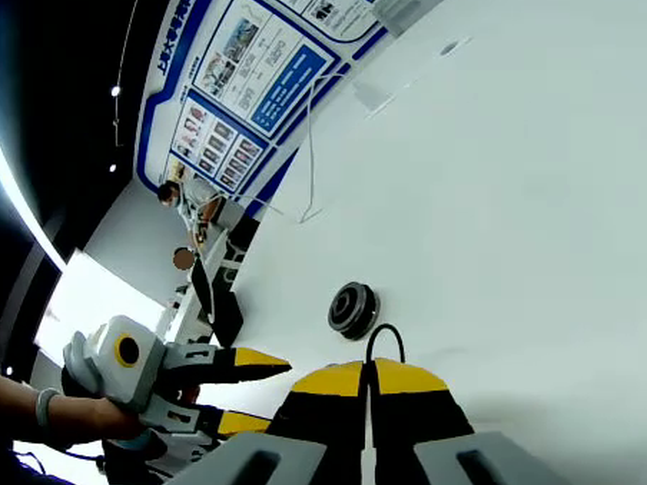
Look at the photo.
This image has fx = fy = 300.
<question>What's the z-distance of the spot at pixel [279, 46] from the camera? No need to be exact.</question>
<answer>The spot at pixel [279, 46] sits about 2.07m away.</answer>
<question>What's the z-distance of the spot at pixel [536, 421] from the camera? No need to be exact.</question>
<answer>The spot at pixel [536, 421] sits about 0.09m away.</answer>
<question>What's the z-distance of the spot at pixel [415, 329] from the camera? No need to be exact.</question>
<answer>The spot at pixel [415, 329] sits about 0.18m away.</answer>
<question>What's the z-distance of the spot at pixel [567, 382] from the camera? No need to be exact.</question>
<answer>The spot at pixel [567, 382] sits about 0.08m away.</answer>
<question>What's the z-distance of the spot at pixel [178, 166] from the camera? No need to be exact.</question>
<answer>The spot at pixel [178, 166] sits about 3.69m away.</answer>
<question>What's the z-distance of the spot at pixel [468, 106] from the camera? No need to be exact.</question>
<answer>The spot at pixel [468, 106] sits about 0.26m away.</answer>
